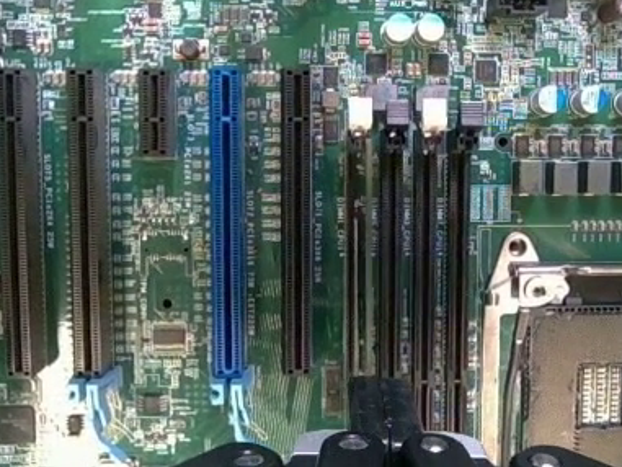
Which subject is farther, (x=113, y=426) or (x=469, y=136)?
(x=113, y=426)

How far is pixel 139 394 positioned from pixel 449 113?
0.130m

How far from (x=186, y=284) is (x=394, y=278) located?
0.064m

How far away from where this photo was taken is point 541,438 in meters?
0.203

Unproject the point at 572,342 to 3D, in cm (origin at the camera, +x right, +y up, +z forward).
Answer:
(8.2, -3.4, 20.1)

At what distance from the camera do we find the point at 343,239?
0.199 meters

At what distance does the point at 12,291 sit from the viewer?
192mm

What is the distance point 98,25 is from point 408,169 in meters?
0.103

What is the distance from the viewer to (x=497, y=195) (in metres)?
0.198

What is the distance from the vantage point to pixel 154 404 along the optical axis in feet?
0.667

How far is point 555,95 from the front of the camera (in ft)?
0.621

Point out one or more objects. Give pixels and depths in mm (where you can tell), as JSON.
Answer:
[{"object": "dark stick", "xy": [381, 407]}, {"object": "empty processor socket", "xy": [606, 391], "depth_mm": 203}]

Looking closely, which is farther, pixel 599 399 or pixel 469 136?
pixel 599 399

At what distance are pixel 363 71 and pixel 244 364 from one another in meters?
0.097

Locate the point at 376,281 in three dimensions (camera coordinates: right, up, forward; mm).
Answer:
(20, -15, 199)

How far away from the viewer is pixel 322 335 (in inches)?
7.95

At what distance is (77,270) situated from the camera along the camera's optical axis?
19.5cm
